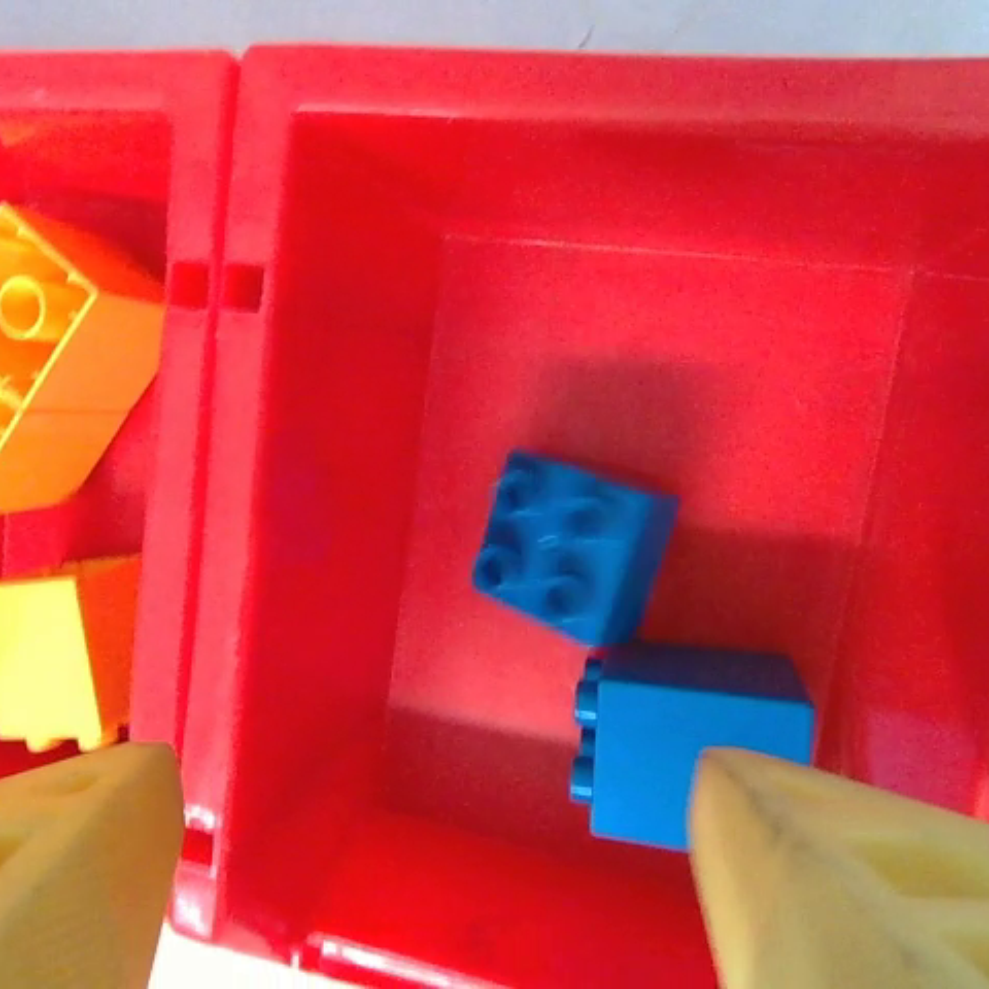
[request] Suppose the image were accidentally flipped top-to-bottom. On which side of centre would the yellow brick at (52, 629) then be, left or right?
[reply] left
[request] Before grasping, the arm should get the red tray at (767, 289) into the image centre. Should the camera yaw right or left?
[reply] right
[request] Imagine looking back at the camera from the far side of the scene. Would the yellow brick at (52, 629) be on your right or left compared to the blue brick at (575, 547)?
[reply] right
